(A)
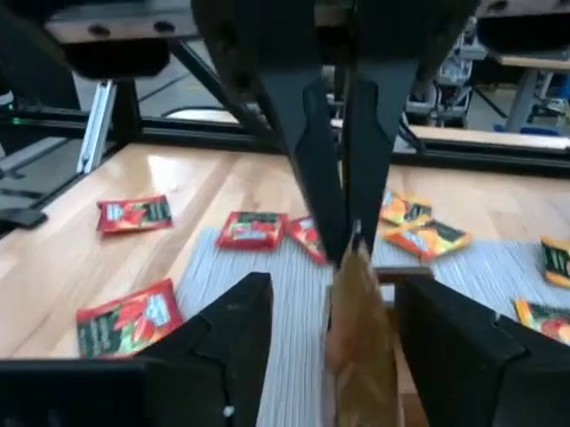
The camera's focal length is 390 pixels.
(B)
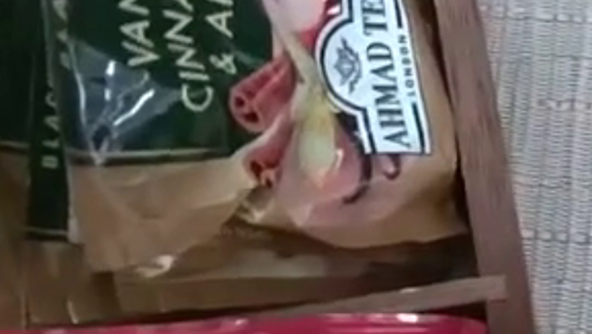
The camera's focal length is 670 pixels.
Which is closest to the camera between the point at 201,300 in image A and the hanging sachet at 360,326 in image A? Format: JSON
{"estimate": "hanging sachet at 360,326 in image A"}
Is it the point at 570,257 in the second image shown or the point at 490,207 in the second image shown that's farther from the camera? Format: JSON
{"estimate": "point at 570,257 in the second image shown"}
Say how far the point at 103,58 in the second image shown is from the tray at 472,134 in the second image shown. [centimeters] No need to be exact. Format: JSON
{"estimate_cm": 6}
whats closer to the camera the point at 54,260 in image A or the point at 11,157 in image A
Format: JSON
{"estimate": "point at 54,260 in image A"}
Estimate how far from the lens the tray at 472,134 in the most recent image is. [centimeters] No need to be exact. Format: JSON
{"estimate_cm": 11}
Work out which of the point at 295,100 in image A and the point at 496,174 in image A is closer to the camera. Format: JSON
{"estimate": "point at 295,100 in image A"}
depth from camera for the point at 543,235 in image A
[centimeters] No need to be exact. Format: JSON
{"estimate_cm": 41}
